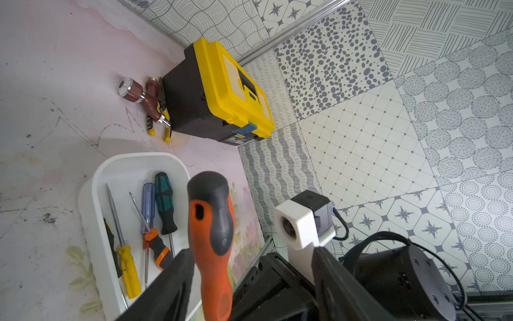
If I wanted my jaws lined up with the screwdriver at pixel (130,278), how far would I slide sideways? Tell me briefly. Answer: Estimate: 178 millimetres left.
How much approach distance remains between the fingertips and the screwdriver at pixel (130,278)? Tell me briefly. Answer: About 96 millimetres.
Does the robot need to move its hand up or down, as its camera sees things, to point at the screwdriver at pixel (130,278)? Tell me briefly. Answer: That's a move down.
